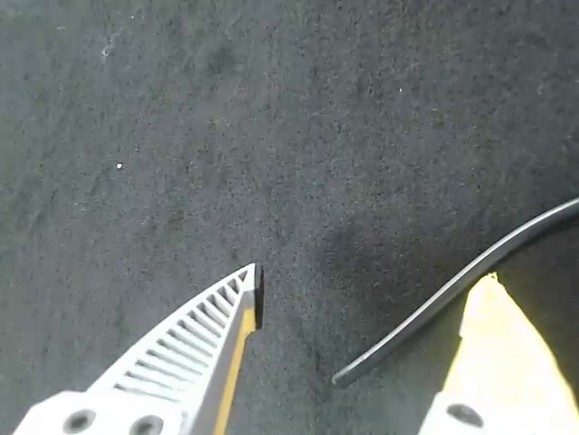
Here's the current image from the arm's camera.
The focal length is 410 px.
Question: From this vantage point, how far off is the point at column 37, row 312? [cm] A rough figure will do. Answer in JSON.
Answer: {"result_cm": 19}

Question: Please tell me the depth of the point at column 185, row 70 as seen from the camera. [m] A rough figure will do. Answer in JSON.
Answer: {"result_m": 0.17}

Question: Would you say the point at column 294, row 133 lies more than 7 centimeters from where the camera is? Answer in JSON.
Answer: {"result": true}

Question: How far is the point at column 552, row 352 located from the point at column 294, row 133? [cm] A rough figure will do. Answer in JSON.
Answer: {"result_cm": 11}

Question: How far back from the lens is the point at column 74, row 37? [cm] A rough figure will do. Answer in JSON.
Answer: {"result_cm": 19}

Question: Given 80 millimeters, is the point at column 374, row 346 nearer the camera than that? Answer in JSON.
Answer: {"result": false}

